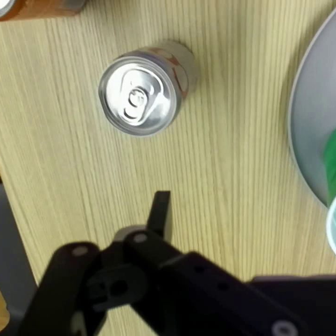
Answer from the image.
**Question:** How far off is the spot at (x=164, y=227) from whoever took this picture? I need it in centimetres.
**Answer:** 12.9 cm

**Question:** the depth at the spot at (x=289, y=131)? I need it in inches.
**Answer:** 11.9 in

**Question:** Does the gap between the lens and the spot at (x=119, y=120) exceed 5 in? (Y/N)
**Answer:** Y

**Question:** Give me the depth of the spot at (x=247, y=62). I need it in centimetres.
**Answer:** 30.3 cm

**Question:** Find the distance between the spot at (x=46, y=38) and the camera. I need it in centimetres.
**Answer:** 33.8 cm

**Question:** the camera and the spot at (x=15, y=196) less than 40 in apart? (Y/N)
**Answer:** Y

